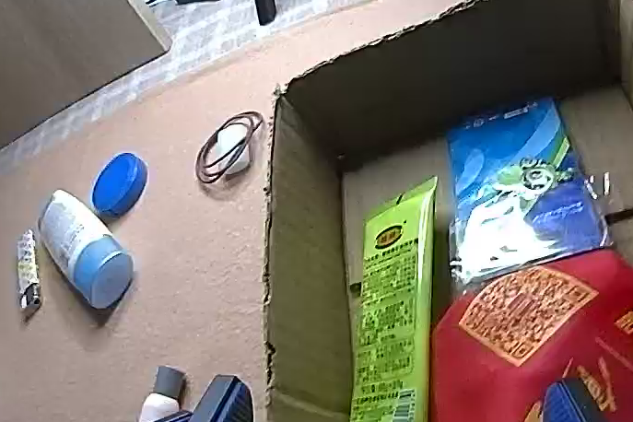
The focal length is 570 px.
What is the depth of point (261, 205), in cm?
32.7
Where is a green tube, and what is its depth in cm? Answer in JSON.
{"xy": [390, 388], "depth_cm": 21.9}
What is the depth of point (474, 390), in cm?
18.4
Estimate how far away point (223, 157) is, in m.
0.340
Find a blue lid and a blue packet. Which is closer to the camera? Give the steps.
Blue lid: pixel (123, 180), depth: about 37.8 cm
Blue packet: pixel (522, 196), depth: about 22.9 cm
Compare the depths: 22.9 < 37.8
Closer: blue packet
